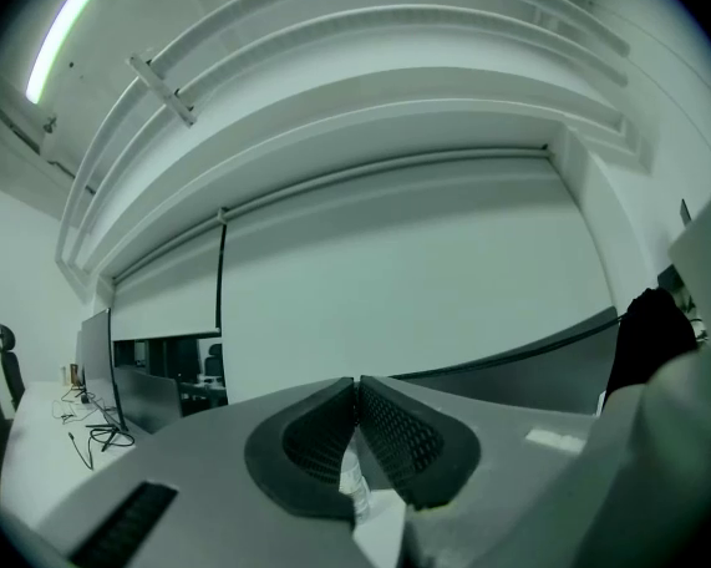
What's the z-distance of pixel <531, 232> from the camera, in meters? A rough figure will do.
about 0.55 m

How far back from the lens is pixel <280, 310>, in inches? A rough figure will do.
about 26 in

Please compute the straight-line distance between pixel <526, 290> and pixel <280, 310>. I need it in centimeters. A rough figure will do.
about 88 cm

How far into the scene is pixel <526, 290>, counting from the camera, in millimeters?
about 516 mm

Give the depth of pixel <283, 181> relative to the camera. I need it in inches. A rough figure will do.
about 30 in

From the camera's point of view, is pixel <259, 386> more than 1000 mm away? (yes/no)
no

